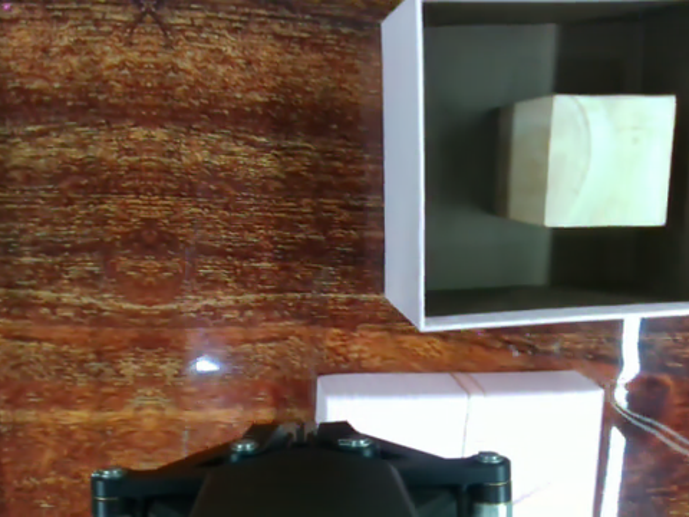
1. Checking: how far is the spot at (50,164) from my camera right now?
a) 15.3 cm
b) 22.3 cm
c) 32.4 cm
c
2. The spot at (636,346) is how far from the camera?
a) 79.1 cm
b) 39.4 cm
b
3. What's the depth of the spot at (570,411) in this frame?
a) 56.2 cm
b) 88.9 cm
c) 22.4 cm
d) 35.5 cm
d
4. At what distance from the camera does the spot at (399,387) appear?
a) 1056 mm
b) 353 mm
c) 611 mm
b
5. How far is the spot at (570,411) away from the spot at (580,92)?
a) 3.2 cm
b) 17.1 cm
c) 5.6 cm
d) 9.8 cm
b
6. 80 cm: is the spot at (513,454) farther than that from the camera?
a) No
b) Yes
a
